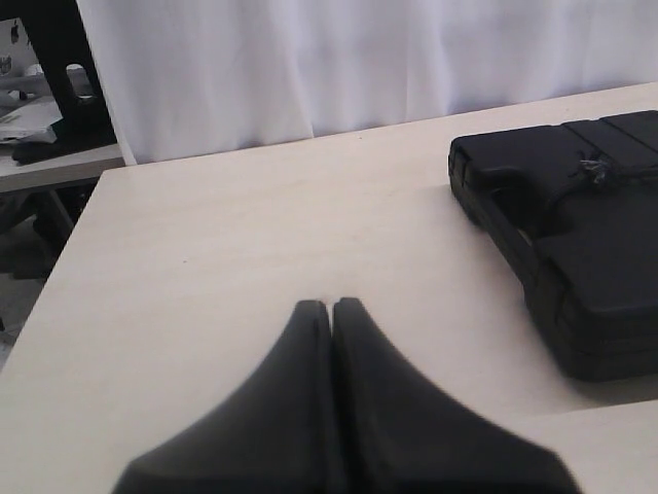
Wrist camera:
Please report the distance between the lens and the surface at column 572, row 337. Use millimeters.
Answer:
291 mm
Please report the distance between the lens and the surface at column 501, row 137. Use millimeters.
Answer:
483 mm
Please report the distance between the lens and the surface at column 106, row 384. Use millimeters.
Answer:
350 mm
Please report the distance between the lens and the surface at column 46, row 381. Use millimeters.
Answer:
357 mm
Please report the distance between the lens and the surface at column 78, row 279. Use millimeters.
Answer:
457 mm
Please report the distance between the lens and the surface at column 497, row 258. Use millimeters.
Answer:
420 mm
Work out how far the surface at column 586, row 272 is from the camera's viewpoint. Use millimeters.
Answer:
300 mm
